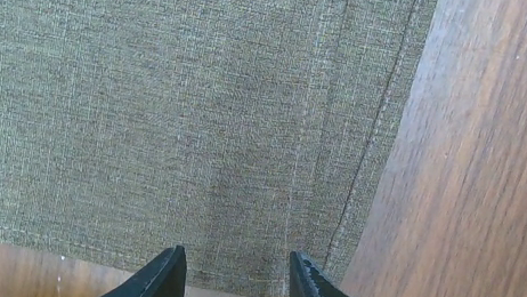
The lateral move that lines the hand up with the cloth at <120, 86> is 5 centimetres to the left.
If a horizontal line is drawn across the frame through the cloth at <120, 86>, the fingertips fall below it.
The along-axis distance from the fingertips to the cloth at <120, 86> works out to 7 centimetres.
